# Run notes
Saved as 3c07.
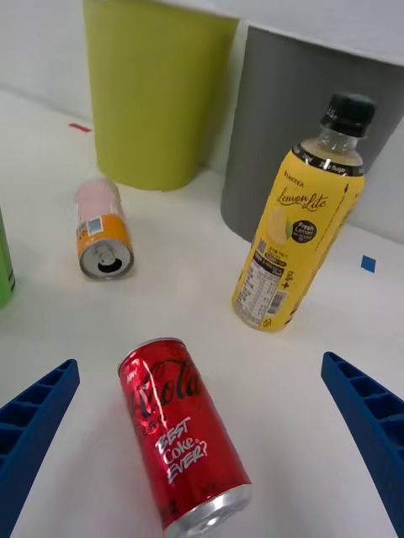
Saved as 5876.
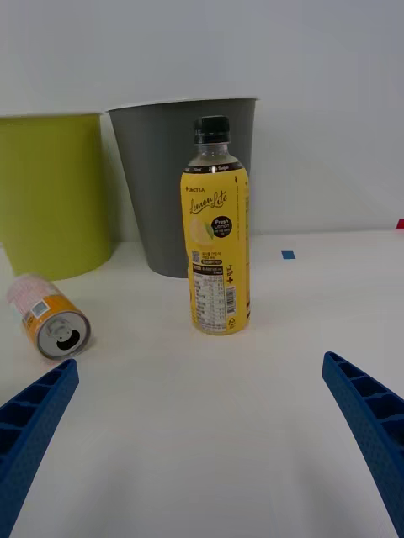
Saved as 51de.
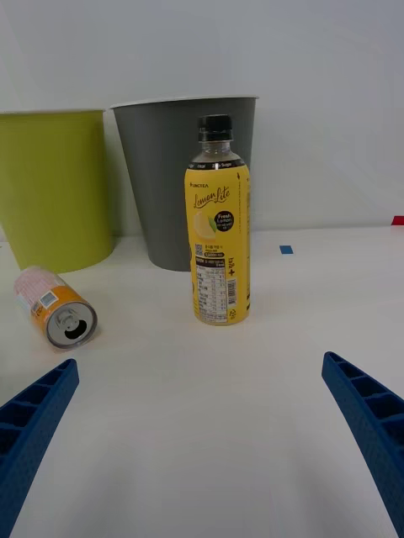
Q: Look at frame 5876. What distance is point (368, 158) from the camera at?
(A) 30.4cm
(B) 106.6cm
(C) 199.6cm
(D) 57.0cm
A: (D)
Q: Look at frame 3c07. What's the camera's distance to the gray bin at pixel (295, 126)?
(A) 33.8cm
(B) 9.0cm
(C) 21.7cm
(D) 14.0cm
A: (A)
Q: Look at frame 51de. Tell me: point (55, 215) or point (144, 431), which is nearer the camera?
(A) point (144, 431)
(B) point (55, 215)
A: (A)
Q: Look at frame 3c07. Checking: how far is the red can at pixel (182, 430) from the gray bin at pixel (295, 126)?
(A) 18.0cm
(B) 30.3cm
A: (B)
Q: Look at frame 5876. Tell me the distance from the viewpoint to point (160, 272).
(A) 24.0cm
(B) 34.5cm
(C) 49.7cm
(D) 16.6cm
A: (C)
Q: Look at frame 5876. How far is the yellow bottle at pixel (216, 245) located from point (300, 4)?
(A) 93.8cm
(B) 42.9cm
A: (B)
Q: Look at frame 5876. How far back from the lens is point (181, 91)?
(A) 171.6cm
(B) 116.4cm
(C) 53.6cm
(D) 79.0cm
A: (C)
